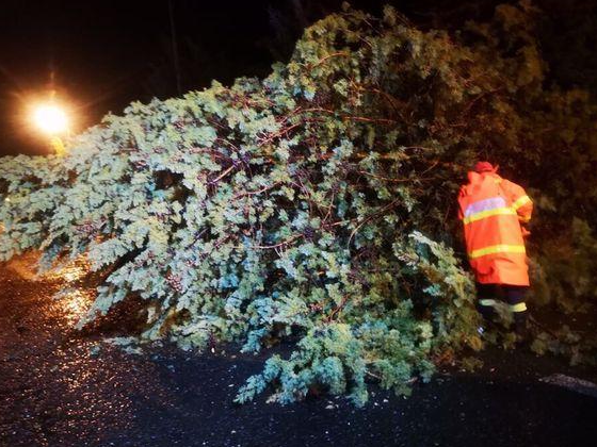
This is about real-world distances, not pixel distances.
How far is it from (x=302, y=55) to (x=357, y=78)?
1.87ft

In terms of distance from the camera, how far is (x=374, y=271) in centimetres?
433

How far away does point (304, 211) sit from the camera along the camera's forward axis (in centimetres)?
453

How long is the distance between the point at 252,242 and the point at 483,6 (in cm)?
541

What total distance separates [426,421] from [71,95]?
25611 millimetres

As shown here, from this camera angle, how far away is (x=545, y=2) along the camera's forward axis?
574 centimetres

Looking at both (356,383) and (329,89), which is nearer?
(356,383)

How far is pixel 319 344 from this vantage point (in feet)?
11.9

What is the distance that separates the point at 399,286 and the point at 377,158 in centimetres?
120

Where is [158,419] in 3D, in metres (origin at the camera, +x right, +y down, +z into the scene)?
(-0.99, 1.39, 3.37)

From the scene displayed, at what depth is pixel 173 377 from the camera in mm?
3906

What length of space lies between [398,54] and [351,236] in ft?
6.13

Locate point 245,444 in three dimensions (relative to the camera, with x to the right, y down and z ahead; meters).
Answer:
(-0.34, 1.42, 3.06)

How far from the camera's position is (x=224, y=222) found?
4273 mm

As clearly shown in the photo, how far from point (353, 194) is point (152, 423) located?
2.50 m

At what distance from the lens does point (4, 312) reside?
565 cm

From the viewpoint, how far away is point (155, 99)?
478 cm

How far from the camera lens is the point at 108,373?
4.03m

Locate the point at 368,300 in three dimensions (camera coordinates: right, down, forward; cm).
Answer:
(62, 68, 418)

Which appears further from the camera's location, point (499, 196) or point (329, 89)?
point (329, 89)

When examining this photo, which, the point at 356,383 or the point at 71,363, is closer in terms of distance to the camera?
the point at 356,383
